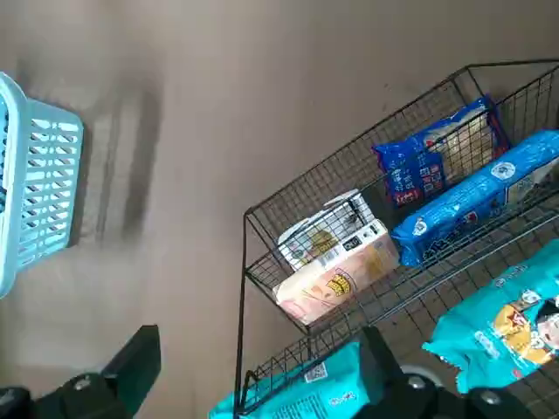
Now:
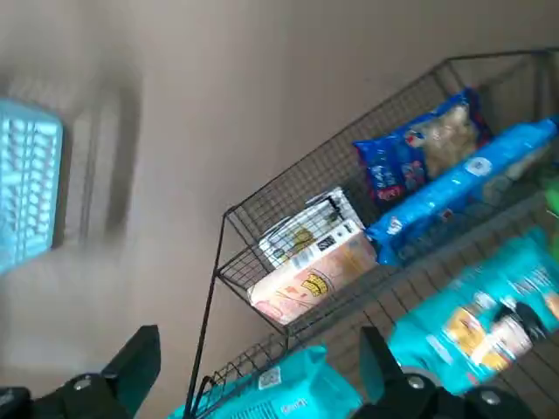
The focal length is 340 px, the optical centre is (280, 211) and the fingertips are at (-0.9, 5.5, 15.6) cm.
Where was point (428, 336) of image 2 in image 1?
[475, 332]
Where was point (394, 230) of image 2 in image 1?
[419, 231]
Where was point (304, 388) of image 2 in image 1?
[352, 380]
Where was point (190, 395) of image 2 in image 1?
[238, 388]
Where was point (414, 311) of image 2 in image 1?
[457, 309]
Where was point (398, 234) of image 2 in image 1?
[423, 235]
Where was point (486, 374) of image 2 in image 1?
[530, 369]
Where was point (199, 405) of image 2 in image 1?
[247, 398]
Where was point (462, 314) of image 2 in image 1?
[509, 311]
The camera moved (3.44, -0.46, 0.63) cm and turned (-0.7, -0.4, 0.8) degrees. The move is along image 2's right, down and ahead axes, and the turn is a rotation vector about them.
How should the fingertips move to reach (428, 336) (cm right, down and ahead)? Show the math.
Match in image 1: (475, 332)
Lens distortion: small
Corrected for the turn = (475, 332) rotated by (0.7, 0.4, -0.8) degrees = (479, 325)
Shift in x = 479 − 428 = 51 px
Pixels from centre = 479 − 280 = 199 px
Depth = (focal length × move right − pixels from centre × move ahead) / shift = (340 × 3.44 − 199 × 0.63) / 51 = (1169.6 − 125.37) / 51 = 1044.23 / 51 = 20.5 cm
Right of the camera ≈ 9.0 cm
Down from the camera ≈ 7.6 cm
Offset = (right, down, depth) − fingertips = (9.0, 7.6, 20.5) − (-0.9, 5.5, 15.6) = (9.9, 2.1, 4.9) cm
Between the fingers? no
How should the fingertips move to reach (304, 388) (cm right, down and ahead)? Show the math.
Match in image 1: (352, 380)
Lens distortion: small
Corrected for the turn = (352, 380) rotated by (0.7, 0.4, -0.8) degrees = (356, 374)
Shift in x = 356 − 304 = 52 px
Pixels from centre = 356 − 280 = 76 px
Depth = (focal length × move right − pixels from centre × move ahead) / shift = (340 × 3.44 − 76 × 0.63) / 52 = (1169.6 − 47.88) / 52 = 1121.72 / 52 = 21.6 cm
Right of the camera = (x − centre x) × depth / focal length = (304 − 280) × 21.6 / 340 = 1.5 cm
Down from the camera = (y − centre y) × depth / focal length = (388 − 211) × 21.6 / 340 = 11.2 cm
Offset = (right, down, depth) − fingertips = (1.5, 11.2, 21.6) − (-0.9, 5.5, 15.6) = (2.4, 5.7, 6.0) cm
Between the fingers? no
